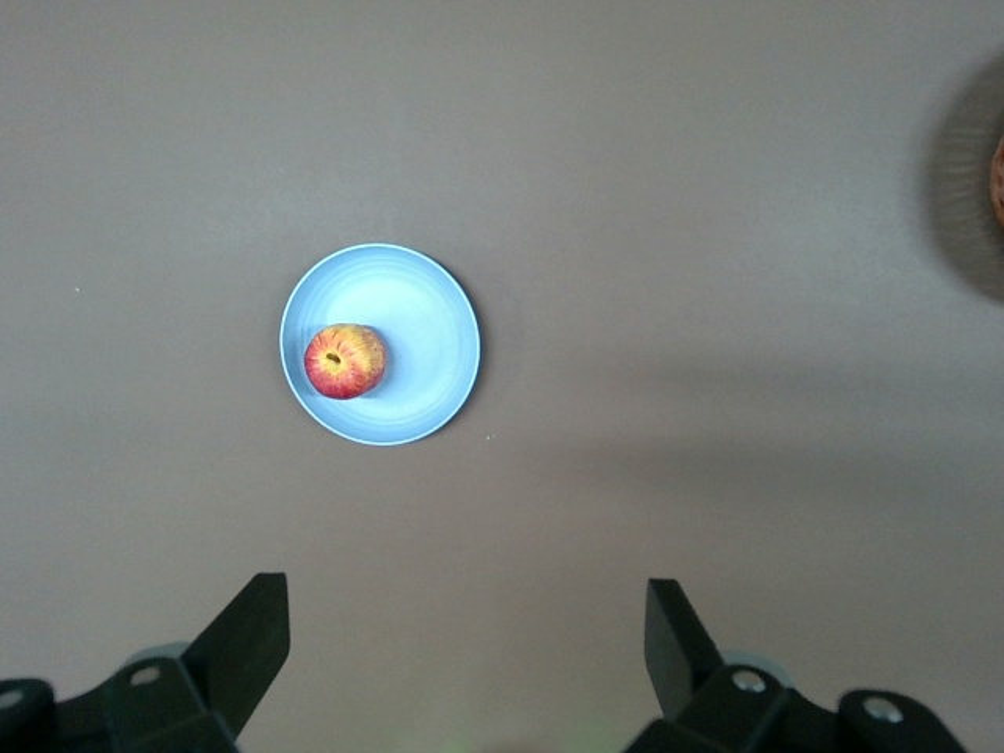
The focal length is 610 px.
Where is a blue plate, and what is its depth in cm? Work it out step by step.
Position in the image: (388, 289)
Edges: (379, 243), (379, 444)
Size in pixels = 444 - 243 = 201 px
Actual size ≈ 20.0 cm
Depth = focal length × actual size / size in pixels = 610 × 20.0 / 201 = 60.7 cm
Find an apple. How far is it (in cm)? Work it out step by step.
Position in the image: (347, 353)
Edges: (305, 361), (385, 361)
Size in pixels = 385 - 305 = 80 px
Actual size ≈ 7.4 cm
Depth = focal length × actual size / size in pixels = 610 × 7.4 / 80 = 56.4 cm
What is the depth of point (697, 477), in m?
0.630
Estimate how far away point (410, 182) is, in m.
0.596
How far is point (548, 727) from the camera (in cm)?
68.3
